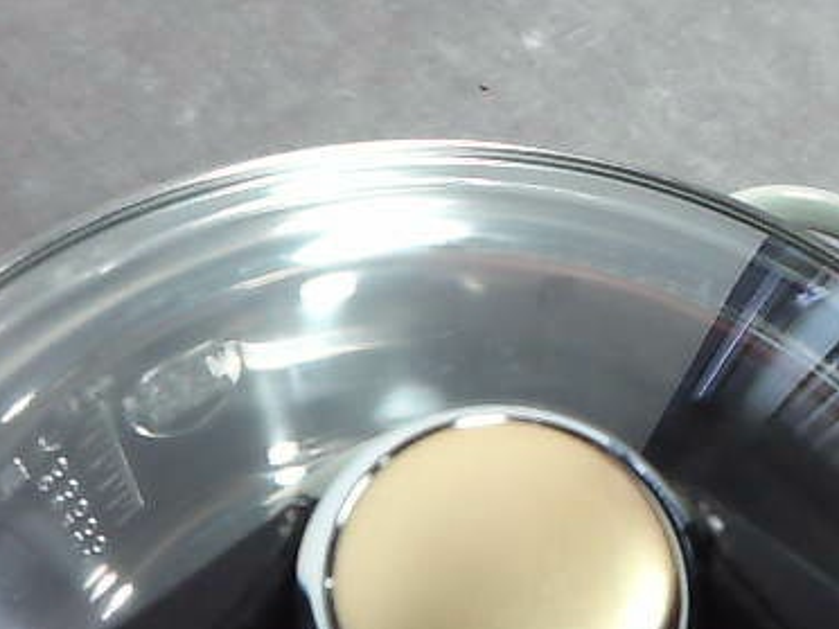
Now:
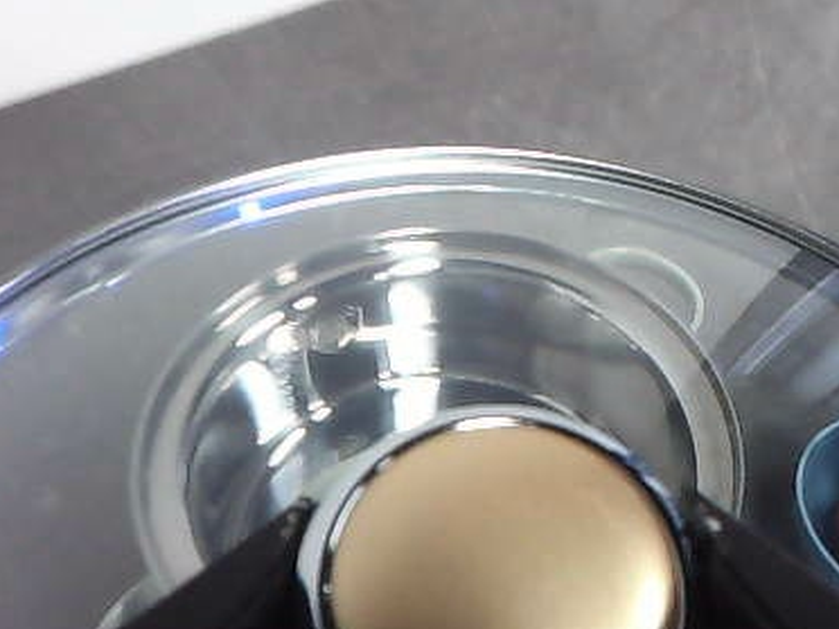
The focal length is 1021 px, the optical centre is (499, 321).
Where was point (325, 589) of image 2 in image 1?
moved
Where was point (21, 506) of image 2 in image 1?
out of view
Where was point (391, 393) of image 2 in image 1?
out of view
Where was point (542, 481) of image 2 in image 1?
moved
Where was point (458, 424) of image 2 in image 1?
moved
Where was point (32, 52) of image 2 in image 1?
out of view
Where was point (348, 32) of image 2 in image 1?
out of view
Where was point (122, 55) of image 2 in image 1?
out of view
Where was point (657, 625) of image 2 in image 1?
moved
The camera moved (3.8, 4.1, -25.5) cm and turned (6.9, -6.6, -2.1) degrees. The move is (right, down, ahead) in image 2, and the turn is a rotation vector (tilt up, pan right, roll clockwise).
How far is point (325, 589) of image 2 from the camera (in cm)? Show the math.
Match in image 1: it moved, so can't triangulate
Depth ≈ 10.1 cm
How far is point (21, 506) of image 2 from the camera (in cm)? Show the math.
Match in image 1: out of view, so can't triangulate
Depth ≈ 17.3 cm
